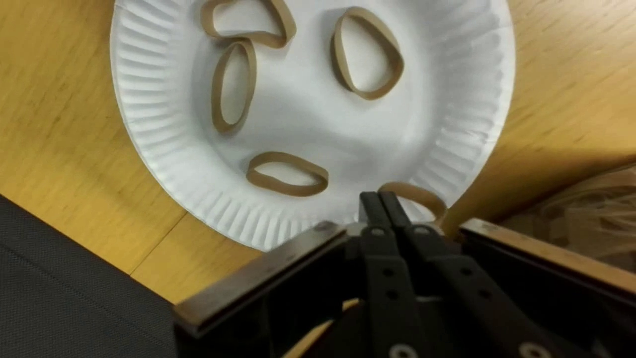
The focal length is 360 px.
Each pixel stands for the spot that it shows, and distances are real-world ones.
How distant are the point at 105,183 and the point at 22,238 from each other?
106 millimetres

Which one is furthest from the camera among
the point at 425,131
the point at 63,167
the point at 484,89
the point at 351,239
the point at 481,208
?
the point at 63,167

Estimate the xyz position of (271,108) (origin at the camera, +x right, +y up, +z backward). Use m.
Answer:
(-0.028, 0.044, -0.225)

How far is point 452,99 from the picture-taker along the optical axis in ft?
0.663

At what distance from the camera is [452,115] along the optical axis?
0.205 m

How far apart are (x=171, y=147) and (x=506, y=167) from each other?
0.696 feet

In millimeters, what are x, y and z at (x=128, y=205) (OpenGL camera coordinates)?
(-146, -20, -282)

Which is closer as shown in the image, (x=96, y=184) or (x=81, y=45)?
(x=81, y=45)

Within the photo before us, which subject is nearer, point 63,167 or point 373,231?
point 373,231

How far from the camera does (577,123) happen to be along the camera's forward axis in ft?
0.674

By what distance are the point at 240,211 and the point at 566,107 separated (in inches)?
8.29

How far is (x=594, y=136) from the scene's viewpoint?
208 millimetres

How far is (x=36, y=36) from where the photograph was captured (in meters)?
0.223

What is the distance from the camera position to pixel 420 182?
224mm

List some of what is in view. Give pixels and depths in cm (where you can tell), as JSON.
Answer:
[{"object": "white paper plate", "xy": [149, 79], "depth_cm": 21.9}, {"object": "rubber band", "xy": [414, 191]}]

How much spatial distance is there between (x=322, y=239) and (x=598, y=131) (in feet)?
0.614

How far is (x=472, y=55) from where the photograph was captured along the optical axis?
0.616ft

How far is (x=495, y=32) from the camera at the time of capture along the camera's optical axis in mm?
179
